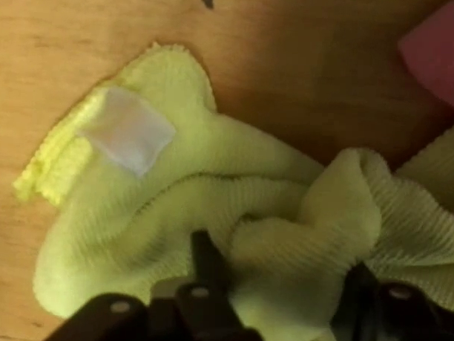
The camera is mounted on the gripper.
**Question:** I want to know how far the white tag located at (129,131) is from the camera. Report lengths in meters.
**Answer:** 0.161 meters.

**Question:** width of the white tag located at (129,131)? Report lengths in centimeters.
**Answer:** 2.2 centimeters.

